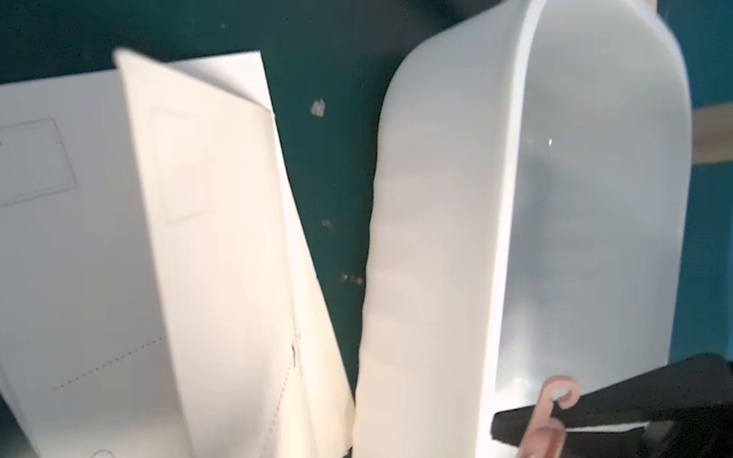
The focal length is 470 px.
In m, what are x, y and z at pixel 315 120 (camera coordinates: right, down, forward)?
(-0.018, -0.034, 0.159)

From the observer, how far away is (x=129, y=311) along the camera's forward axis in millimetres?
120

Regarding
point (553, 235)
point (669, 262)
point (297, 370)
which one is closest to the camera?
point (297, 370)

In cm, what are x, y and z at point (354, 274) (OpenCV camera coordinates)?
(-0.6, 1.7, 17.7)

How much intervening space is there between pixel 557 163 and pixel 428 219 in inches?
5.47

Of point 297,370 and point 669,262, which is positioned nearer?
point 297,370

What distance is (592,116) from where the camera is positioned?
0.242 m

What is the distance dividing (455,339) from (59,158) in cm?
11.3

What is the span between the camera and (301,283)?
0.518ft

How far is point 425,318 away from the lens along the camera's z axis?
0.487ft

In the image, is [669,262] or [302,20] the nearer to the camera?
[302,20]

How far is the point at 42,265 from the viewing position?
0.105m

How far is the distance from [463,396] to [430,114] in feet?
0.265

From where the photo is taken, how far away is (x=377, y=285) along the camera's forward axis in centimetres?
17.0

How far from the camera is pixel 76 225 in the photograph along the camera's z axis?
11.0cm

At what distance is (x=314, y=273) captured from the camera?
0.534 feet

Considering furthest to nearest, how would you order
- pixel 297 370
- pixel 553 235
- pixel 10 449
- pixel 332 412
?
pixel 553 235 > pixel 332 412 > pixel 297 370 > pixel 10 449

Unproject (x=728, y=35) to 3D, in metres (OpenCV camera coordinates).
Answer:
(0.349, -0.175, 0.505)

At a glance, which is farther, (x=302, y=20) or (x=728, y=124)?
(x=728, y=124)

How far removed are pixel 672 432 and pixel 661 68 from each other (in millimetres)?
138

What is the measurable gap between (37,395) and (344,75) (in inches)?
5.09

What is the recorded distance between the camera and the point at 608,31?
0.189 meters

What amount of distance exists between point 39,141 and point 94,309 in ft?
0.133
